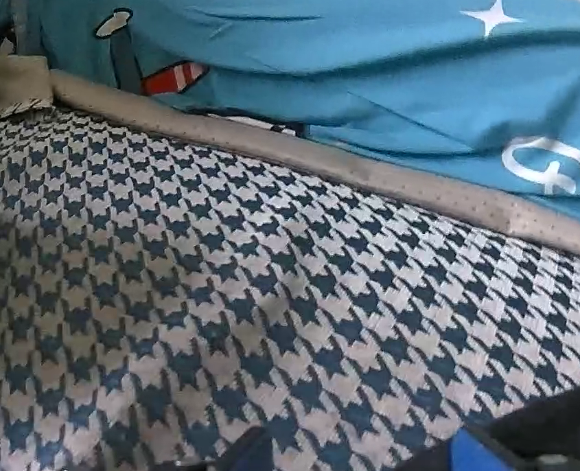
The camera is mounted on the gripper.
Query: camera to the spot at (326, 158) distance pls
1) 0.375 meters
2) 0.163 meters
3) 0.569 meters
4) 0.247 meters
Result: 1)
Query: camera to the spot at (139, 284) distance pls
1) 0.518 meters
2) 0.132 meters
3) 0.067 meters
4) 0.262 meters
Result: 4)
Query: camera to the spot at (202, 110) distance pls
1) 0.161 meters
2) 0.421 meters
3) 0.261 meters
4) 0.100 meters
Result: 2)
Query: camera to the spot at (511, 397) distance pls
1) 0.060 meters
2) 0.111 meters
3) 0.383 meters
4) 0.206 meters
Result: 4)
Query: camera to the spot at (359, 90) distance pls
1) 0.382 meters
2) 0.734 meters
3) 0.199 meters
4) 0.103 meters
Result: 1)
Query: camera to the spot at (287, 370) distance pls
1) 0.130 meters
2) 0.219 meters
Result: 2)
